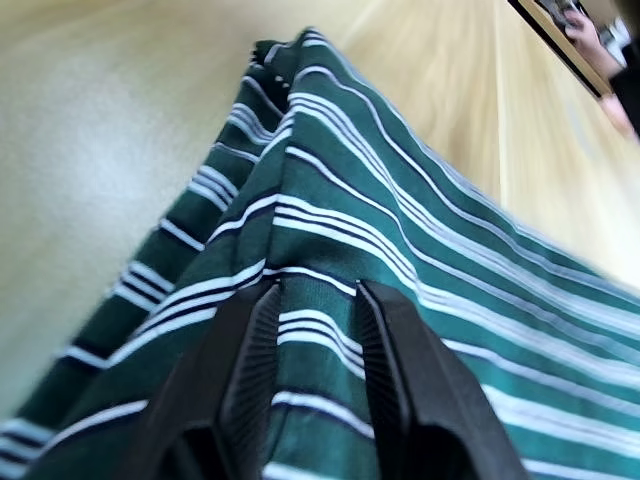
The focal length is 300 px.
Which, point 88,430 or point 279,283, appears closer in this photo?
point 88,430

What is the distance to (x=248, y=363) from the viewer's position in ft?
0.214

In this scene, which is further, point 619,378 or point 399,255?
point 619,378

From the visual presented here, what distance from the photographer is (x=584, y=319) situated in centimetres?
19.7

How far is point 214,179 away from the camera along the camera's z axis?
0.113 m

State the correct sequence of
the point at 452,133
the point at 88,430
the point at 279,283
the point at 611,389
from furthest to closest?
the point at 452,133, the point at 611,389, the point at 279,283, the point at 88,430

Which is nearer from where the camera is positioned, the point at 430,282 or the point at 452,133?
the point at 430,282

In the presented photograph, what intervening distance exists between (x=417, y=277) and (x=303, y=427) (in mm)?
87

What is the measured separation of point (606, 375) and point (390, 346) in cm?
19.8

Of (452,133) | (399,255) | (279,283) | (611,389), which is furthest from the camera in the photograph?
(452,133)

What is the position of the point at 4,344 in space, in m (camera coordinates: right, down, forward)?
(-0.073, 0.020, 0.068)

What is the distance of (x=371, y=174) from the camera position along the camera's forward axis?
0.436 feet

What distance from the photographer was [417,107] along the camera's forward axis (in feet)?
0.735

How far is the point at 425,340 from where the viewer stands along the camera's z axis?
68 millimetres

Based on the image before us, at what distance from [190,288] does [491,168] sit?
24.7cm

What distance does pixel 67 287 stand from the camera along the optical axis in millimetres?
80

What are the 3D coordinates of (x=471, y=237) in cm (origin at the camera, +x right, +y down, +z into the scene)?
(8.9, -1.2, 17.8)

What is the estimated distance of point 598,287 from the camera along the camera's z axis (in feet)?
0.710

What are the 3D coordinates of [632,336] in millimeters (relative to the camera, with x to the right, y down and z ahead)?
(212, 54, 203)

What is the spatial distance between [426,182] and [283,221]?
10.5cm

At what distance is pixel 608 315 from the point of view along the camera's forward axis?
0.675 feet

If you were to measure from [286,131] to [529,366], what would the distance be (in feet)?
0.560

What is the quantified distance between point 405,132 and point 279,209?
0.107 meters
